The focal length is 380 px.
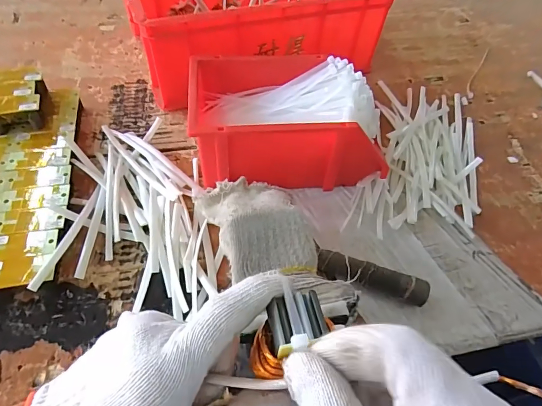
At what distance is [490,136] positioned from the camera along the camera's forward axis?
62.5 centimetres

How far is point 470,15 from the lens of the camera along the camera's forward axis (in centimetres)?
90.3

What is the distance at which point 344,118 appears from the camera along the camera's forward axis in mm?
438

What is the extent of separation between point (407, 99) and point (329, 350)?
1.909ft

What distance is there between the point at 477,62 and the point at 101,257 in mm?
778

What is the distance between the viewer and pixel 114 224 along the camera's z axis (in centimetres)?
43.8

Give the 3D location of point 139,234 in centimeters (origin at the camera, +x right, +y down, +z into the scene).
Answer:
(-15.4, 3.7, 43.8)

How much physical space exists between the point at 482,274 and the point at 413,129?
24.0 centimetres

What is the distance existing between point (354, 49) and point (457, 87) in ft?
0.701

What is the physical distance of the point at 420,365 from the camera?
153mm

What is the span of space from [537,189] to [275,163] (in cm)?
39.8

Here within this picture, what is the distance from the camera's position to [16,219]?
418 mm

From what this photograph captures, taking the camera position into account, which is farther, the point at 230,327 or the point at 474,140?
the point at 474,140

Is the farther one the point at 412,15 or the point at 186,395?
the point at 412,15

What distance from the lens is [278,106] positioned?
19.46 inches

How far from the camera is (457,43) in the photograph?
2.656ft

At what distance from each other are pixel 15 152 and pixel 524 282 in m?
0.645

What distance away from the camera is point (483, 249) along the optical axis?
1.543 ft

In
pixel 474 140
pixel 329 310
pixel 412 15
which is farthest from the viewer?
pixel 412 15

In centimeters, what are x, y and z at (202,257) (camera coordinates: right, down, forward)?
(-7.8, 6.2, 42.9)

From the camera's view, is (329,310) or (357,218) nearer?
(329,310)

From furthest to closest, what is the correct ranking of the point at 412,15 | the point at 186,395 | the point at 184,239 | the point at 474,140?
the point at 412,15
the point at 474,140
the point at 184,239
the point at 186,395

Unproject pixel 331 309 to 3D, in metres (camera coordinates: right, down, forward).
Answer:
(0.044, 0.078, 0.273)
